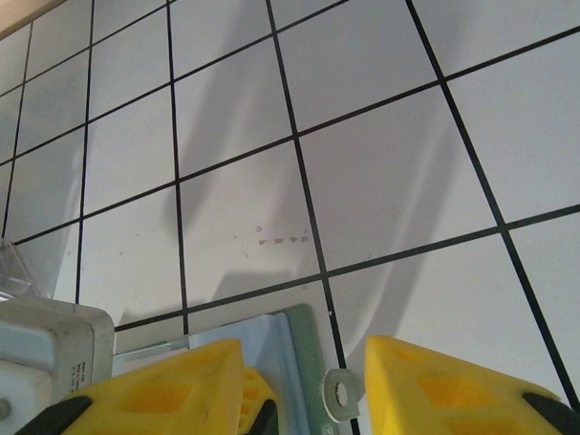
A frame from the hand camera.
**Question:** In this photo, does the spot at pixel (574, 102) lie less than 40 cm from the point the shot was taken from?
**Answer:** Yep

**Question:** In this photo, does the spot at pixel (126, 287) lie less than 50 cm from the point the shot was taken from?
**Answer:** Yep

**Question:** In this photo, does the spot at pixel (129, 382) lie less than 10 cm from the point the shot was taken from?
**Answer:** Yep

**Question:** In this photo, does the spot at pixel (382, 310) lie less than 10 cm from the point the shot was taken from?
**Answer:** Nope

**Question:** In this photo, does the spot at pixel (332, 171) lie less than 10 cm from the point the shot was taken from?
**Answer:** Nope

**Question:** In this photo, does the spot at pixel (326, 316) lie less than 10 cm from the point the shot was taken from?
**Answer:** Nope

